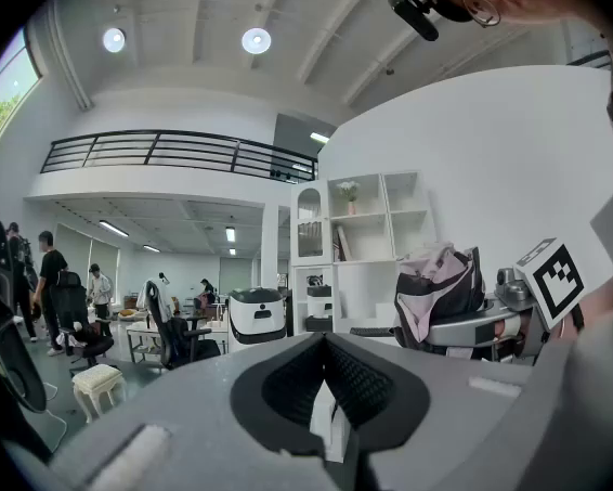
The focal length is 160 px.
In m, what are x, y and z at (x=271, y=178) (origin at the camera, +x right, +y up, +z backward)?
(-0.616, 1.165, -2.730)

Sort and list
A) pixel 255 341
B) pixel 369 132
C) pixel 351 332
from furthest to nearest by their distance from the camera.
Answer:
pixel 369 132 > pixel 255 341 > pixel 351 332

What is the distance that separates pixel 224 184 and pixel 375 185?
6.876 feet

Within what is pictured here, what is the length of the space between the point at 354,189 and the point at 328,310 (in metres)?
1.325

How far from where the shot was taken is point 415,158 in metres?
1.034

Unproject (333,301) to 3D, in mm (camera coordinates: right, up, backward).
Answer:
(172, -370, -1023)

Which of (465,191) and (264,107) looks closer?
(465,191)

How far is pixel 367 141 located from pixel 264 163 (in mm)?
1804

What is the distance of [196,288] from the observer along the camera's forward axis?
4903 mm

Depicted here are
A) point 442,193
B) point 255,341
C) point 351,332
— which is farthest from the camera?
point 255,341

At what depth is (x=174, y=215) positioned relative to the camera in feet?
9.640

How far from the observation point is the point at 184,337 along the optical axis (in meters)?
1.135

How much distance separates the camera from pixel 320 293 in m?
1.798

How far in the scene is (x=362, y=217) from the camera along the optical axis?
1080 mm

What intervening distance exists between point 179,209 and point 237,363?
3.688 meters

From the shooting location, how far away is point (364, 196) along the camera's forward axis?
126.2 centimetres

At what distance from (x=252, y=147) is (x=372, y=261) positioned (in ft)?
9.572

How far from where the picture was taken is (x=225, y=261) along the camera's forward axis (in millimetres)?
4920

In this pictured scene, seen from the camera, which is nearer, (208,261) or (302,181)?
(302,181)

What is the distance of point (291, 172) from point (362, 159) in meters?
1.679

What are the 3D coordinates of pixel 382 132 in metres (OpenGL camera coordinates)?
(0.779, 1.205, -1.438)

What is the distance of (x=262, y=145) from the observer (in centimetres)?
276.9

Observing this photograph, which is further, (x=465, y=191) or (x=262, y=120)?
(x=262, y=120)
